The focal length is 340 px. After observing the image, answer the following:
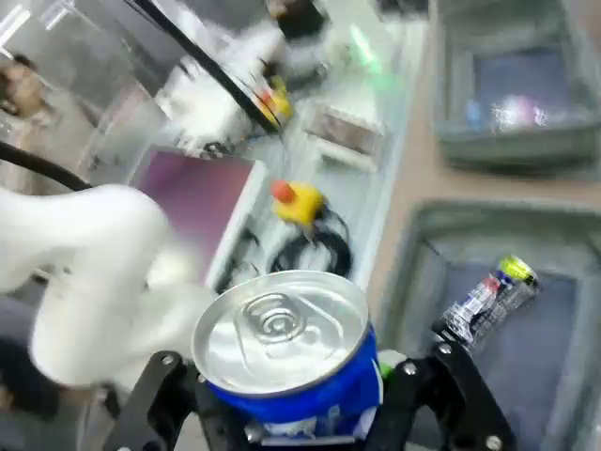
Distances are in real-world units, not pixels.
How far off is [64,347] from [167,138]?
2.796ft

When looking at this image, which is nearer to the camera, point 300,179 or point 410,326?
point 410,326

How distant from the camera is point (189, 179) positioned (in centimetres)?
81.0

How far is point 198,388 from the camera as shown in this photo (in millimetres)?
95

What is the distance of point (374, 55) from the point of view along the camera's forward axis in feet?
2.636

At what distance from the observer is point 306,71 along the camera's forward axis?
87.2cm

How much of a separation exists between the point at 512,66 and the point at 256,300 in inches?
21.40

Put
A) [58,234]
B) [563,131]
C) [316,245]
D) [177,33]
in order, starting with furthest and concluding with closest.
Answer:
[316,245] → [177,33] → [58,234] → [563,131]

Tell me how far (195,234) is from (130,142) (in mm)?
582

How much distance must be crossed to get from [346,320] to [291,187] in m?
0.566

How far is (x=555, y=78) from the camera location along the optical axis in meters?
0.361

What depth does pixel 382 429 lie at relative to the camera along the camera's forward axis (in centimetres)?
7.7

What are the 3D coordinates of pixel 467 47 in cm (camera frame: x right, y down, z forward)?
(28.4, -31.7, 46.5)

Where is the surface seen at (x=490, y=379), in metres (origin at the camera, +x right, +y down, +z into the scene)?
(0.191, 0.146, 0.280)

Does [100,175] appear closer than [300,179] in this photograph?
No

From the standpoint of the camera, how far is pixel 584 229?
243mm

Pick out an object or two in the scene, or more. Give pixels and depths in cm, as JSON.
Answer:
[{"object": "blue can", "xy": [280, 330], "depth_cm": 10.1}]

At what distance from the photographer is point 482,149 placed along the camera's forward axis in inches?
12.99
